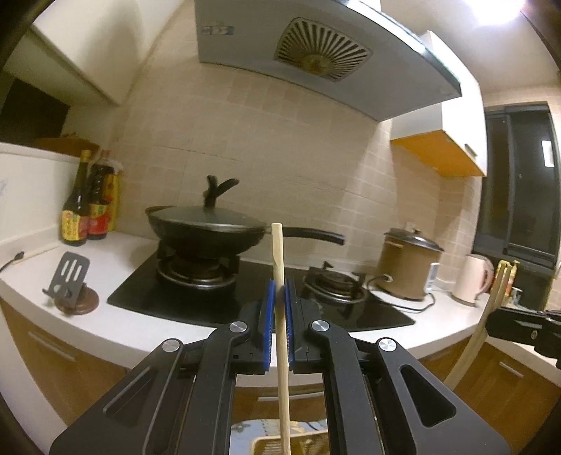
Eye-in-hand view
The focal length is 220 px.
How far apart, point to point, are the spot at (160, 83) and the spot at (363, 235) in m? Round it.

1.14 m.

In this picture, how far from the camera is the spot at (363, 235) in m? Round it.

0.97 m.

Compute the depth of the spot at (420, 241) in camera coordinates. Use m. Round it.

0.66 m.

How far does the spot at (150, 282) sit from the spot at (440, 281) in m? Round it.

1.37 m.

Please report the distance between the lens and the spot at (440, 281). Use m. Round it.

0.99 m.

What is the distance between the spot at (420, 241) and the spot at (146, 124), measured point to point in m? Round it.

1.13 m.

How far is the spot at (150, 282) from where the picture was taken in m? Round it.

0.40 m.

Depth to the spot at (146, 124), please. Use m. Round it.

0.64 m.

